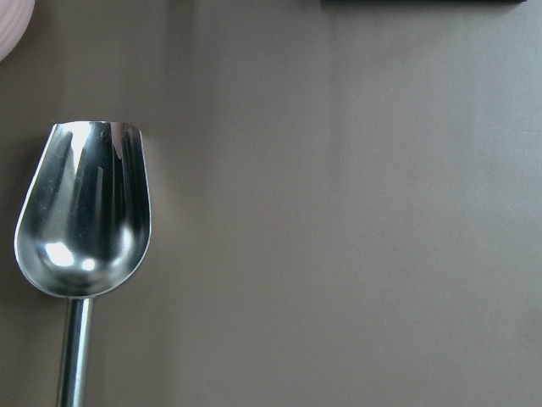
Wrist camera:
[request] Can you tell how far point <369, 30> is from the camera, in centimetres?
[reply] Point <369, 30> sits about 36.9 centimetres away.
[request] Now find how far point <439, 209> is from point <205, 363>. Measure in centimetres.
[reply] roughly 25.1 centimetres
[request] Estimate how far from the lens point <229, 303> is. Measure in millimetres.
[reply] Its depth is about 339 millimetres.
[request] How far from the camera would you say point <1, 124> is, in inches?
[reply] That's 13.0 inches.
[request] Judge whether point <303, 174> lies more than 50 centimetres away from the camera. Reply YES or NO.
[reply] NO
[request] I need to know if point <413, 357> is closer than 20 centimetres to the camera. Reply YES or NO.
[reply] NO
